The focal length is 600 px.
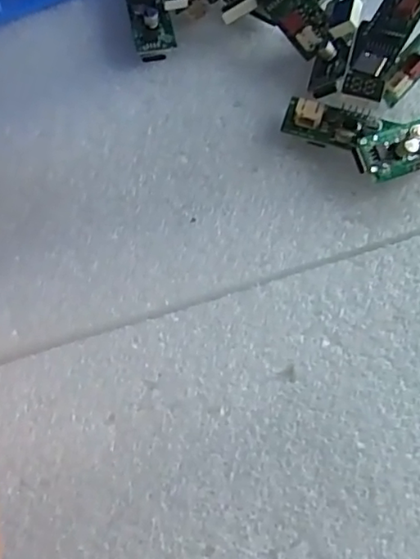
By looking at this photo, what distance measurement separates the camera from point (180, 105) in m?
0.195

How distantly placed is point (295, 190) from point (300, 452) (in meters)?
0.075

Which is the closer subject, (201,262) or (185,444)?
(185,444)

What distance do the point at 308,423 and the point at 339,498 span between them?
0.018 meters

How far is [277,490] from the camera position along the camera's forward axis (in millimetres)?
146

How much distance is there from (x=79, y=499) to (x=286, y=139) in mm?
117

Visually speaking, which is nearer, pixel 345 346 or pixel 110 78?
pixel 345 346

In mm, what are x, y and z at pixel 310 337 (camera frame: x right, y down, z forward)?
(26, 15, 160)

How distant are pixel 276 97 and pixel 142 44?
51mm

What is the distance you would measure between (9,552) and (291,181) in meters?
0.123

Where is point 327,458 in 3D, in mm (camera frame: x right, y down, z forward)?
(28, 42, 149)

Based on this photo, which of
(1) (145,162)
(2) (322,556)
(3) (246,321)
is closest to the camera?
(2) (322,556)

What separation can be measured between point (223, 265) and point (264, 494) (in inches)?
2.36

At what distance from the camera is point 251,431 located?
151 millimetres

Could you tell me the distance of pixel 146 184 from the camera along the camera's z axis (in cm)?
18.4

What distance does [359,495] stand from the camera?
0.476ft

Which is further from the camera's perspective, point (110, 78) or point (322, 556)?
point (110, 78)

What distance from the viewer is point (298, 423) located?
0.152 metres

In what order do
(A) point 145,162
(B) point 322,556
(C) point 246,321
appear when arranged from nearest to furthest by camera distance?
(B) point 322,556 < (C) point 246,321 < (A) point 145,162

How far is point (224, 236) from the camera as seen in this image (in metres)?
0.173

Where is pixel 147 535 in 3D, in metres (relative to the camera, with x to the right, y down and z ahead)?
(-0.014, 0.058, 0.143)

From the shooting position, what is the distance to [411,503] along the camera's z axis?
144 millimetres

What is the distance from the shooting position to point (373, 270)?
16.7 centimetres
